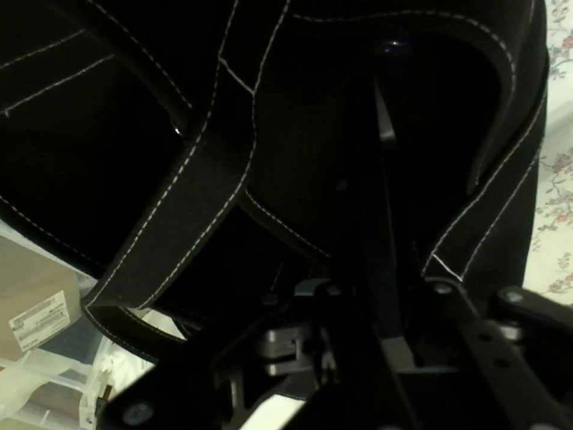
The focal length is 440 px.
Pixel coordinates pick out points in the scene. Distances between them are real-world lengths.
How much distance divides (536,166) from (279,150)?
7.55 inches

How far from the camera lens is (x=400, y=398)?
76 millimetres

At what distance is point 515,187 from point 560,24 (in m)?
0.196

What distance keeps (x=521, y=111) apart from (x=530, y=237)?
89 millimetres

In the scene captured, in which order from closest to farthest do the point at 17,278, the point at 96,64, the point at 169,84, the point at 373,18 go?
1. the point at 169,84
2. the point at 373,18
3. the point at 96,64
4. the point at 17,278

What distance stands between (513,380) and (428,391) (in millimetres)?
16

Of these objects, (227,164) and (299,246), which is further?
(299,246)

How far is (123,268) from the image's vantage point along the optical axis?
232 mm

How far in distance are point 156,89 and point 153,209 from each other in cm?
5.7

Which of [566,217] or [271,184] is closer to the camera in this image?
[271,184]

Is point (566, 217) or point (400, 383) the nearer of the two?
point (400, 383)

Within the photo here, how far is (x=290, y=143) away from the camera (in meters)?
0.279

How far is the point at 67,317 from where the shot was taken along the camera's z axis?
0.976 meters

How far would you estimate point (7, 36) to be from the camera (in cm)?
24.2

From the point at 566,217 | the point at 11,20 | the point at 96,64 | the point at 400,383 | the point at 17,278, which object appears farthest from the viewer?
the point at 17,278

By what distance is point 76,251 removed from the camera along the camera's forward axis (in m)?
0.281

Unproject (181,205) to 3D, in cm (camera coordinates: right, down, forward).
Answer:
(-4.7, -0.4, 19.7)

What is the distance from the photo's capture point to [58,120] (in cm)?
28.2

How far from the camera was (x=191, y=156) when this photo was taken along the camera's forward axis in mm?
182

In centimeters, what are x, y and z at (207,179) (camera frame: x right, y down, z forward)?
(-3.4, -1.5, 18.9)

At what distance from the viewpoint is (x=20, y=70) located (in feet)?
0.843

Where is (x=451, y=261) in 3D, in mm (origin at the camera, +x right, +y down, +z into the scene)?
(98, 27, 260)

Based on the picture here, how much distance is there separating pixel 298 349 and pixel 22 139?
23.2 centimetres
